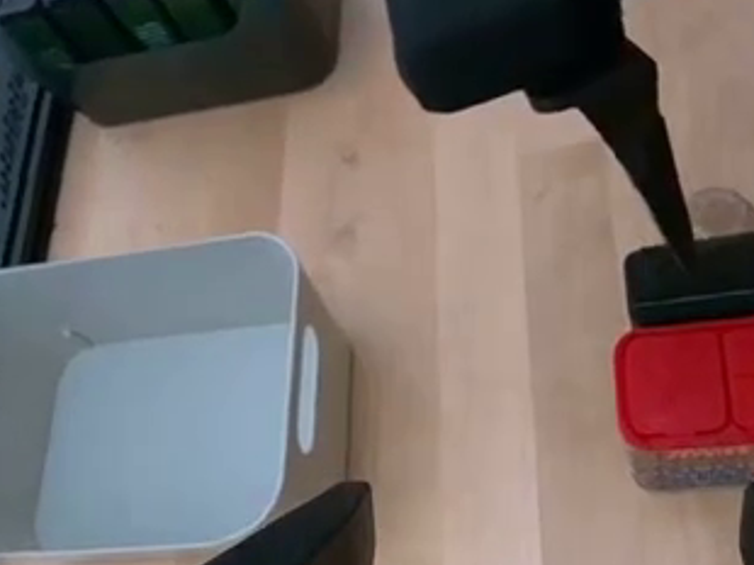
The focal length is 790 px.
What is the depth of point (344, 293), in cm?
42.9
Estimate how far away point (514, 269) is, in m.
0.410
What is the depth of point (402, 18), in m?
0.170
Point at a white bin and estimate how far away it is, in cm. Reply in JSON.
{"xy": [103, 407], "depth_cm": 43.5}
